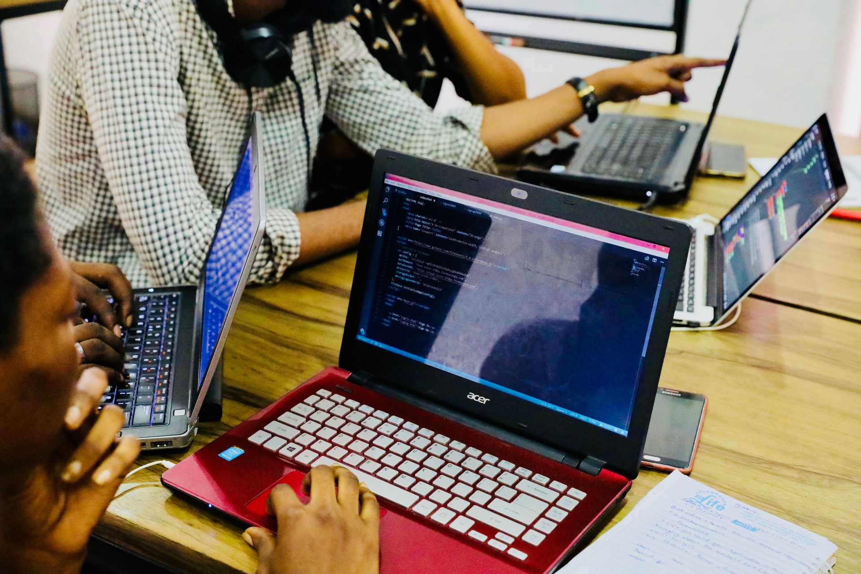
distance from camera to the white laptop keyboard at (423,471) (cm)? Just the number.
114.6
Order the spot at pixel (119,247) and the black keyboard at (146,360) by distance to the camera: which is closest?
black keyboard at (146,360)
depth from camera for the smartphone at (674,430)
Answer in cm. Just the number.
123.3
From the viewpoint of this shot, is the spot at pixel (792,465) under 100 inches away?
Yes
